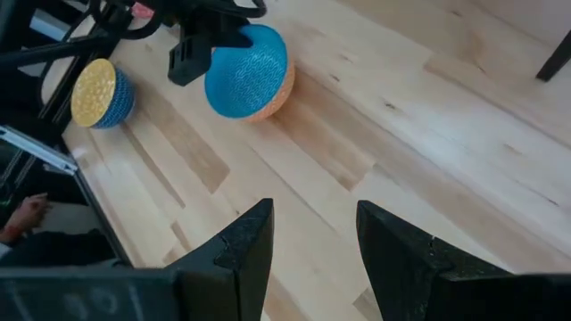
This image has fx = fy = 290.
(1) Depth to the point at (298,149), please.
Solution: approx. 14.4 inches
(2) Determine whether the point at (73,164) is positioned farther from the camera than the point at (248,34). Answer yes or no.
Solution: yes
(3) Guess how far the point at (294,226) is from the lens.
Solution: approx. 13.8 inches
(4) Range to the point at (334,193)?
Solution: approx. 13.3 inches
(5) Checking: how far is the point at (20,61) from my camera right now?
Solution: approx. 19.7 inches
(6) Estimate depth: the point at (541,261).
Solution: approx. 9.8 inches
